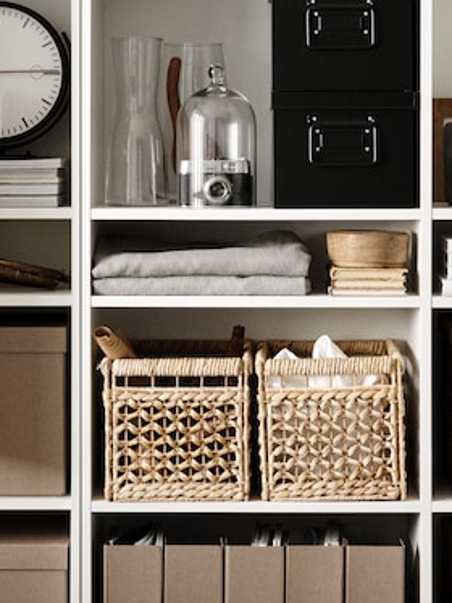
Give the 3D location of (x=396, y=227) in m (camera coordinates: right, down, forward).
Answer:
(0.36, -0.16, 2.88)

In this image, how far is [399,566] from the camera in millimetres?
2680

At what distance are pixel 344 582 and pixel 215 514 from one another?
0.46 m

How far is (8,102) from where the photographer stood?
2813 mm

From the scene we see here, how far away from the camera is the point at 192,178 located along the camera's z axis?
8.80 feet

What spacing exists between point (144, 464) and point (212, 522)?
43 centimetres

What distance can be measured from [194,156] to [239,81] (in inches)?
12.1

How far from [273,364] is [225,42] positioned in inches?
29.2

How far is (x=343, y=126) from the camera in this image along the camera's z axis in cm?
264

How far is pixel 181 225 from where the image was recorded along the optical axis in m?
2.96

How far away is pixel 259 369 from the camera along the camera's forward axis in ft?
8.76

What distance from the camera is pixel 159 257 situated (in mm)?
2664

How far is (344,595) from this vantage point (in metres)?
2.69

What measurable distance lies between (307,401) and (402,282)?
0.31 metres

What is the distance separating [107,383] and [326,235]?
0.55m

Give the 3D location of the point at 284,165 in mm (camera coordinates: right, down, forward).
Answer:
(116, -268, 2648)

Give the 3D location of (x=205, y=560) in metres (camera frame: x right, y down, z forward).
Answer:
(-0.04, 0.51, 2.67)

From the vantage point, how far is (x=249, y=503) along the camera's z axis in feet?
8.78
